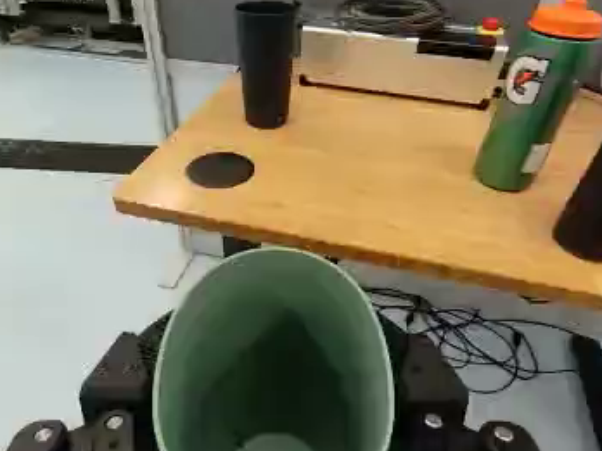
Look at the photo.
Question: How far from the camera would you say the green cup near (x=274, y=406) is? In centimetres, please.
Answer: Around 21.3 cm.

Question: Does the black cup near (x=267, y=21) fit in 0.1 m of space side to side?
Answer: Yes.

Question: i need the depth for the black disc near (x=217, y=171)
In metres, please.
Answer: Around 0.560 m.

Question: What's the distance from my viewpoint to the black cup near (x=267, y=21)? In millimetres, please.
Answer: Around 545 mm.

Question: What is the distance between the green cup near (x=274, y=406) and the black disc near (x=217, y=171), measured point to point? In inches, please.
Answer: Around 15.7 in.

